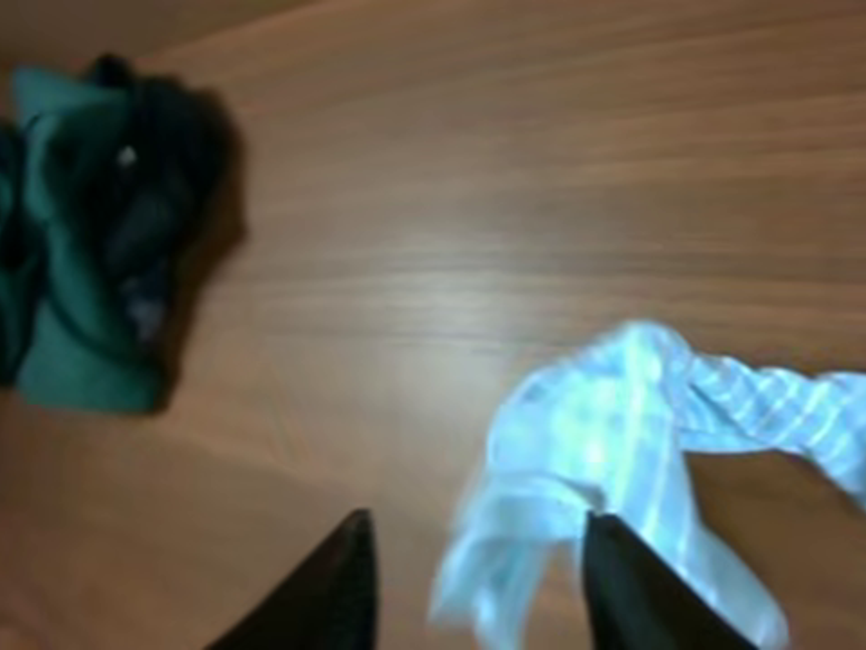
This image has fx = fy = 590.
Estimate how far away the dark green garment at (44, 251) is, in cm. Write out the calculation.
Actual span ~ 27.1 cm
Edge pixels: (23, 70), (63, 406)
Span in the image = sqrt((63 - 23)**2 + (406 - 70)**2) = 338 px
Depth = focal length * actual span / span in the image = 590 * 27.1 / 338 = 47.3 cm
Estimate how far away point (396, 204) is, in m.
0.402
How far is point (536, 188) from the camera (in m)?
0.349
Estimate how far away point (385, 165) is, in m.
0.414
